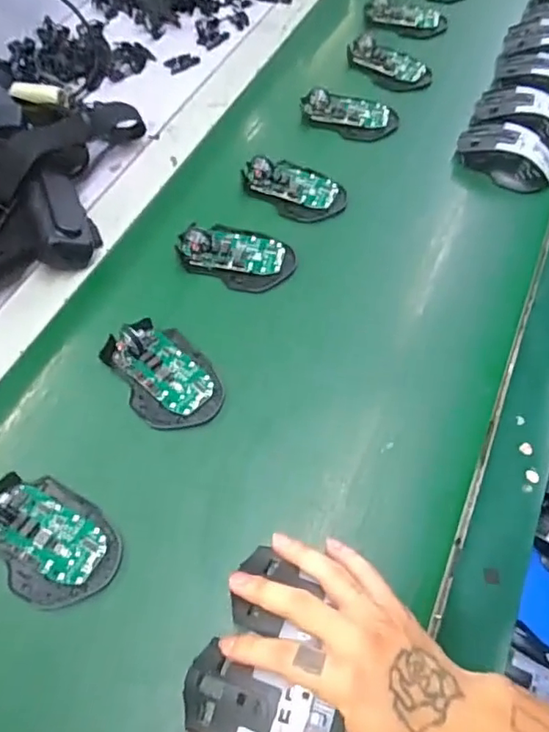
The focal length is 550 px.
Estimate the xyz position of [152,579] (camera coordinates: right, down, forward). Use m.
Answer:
(-0.114, 0.201, 0.521)

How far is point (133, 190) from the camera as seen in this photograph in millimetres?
619

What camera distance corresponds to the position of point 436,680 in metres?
0.31

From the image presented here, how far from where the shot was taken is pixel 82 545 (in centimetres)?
40.4

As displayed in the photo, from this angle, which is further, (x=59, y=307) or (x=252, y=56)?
(x=252, y=56)

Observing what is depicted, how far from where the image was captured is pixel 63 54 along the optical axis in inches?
28.43

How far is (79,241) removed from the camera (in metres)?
0.53

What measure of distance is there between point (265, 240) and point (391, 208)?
0.489 ft

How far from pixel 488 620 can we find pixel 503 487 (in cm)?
10.3

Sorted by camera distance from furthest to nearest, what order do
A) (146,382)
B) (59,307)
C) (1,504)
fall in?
(59,307), (146,382), (1,504)

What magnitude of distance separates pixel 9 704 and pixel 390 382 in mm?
439

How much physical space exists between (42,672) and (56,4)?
2.564 ft

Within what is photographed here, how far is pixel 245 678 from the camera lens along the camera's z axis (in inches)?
13.12

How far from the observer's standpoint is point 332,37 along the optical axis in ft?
2.51

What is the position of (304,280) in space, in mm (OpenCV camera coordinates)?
(31, -84, 548)

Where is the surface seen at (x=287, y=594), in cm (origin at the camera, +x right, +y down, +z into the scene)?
(0.8, 14.3, 34.1)

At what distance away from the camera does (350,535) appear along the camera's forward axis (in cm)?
58.0

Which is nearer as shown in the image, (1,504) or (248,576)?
(248,576)

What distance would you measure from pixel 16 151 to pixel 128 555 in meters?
0.39

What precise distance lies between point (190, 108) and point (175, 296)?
0.29 meters

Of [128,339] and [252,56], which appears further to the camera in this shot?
[252,56]

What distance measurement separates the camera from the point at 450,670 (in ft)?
1.04

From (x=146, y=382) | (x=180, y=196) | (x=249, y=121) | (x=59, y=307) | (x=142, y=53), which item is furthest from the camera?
(x=142, y=53)
